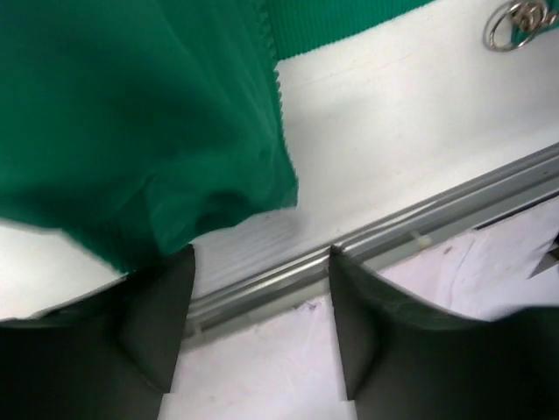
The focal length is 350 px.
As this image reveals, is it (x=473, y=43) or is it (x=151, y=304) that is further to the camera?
(x=473, y=43)

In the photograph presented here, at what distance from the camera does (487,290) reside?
0.31m

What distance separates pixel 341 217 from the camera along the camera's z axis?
18.6 cm

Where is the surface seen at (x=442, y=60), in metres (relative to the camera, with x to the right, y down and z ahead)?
(0.068, -0.063, 0.144)

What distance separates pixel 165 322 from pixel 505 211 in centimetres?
23.3

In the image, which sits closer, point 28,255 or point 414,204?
point 28,255

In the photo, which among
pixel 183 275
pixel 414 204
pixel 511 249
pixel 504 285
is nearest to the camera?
pixel 183 275

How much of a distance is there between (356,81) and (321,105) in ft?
0.05

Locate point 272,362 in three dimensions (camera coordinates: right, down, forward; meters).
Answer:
(-0.006, 0.113, 0.254)

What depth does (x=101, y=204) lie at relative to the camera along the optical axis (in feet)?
0.29

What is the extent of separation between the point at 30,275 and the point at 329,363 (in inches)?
9.16

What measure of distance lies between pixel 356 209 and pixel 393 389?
0.13 meters

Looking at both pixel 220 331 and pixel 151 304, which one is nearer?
pixel 151 304

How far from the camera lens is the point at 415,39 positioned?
134 mm

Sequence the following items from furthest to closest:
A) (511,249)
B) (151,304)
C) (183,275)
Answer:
(511,249) → (183,275) → (151,304)

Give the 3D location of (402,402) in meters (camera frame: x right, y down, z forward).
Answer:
(0.023, 0.036, 0.063)

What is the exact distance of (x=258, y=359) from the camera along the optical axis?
0.24 m

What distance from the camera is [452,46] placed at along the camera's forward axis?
142 mm

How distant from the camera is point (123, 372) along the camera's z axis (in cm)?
7.5

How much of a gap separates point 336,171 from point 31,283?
0.471 feet

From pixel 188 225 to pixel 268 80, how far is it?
56 mm

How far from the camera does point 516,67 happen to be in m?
0.16

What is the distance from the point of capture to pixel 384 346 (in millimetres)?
65
